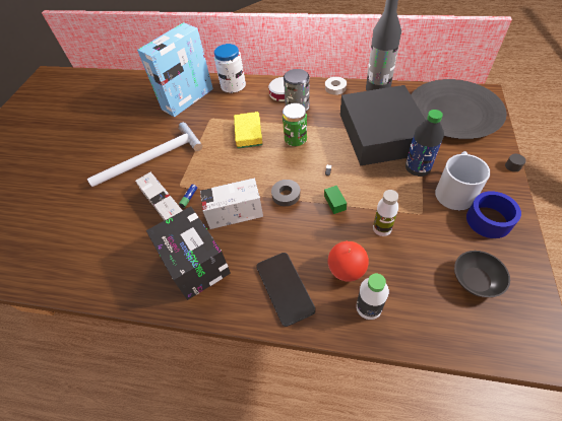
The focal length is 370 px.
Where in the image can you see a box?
[158,196]

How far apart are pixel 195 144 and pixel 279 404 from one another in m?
1.068

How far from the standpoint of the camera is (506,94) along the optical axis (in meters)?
2.441

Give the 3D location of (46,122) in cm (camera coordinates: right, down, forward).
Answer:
(-74.5, -28.1, 117.7)

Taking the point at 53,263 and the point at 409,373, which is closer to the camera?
the point at 53,263

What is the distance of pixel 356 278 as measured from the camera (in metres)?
0.744

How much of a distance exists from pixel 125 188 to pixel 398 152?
72.3 centimetres

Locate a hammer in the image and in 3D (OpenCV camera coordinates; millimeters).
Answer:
[148,155], at (-364, -151, 1022)

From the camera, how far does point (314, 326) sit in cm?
73.2

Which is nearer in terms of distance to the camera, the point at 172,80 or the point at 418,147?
the point at 418,147

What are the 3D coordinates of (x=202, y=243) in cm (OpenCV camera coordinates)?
(-15.8, 6.8, 74.7)

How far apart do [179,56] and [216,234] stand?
54.4cm

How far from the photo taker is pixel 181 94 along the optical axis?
112.4 centimetres

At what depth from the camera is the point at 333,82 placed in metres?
1.173

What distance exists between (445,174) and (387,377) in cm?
100.2

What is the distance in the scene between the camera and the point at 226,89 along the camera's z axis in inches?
46.65

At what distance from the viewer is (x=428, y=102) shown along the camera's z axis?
1.091 metres

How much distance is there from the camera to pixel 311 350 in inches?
28.22

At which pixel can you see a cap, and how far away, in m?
[515, 162], 0.904 m

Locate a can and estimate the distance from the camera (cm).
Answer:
[297,87], 103.2 cm

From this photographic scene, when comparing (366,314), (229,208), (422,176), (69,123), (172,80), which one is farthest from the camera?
(69,123)
